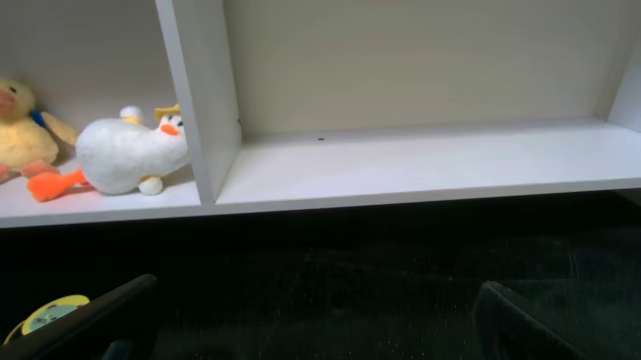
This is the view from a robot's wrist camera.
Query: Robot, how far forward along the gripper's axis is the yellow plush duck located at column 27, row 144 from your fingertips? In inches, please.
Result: Approximately 10.8 inches.
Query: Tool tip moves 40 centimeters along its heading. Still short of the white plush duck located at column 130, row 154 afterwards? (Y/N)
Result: N.
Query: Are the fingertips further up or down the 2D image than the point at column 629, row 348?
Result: Up.
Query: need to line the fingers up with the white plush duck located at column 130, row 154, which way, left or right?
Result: Left.
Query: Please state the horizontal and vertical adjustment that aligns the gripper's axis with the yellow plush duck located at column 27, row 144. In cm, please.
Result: Left 34.4 centimeters; down 6.6 centimeters.
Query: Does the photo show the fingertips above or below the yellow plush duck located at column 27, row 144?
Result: Below.
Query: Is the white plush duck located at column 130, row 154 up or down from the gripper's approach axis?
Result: Down.
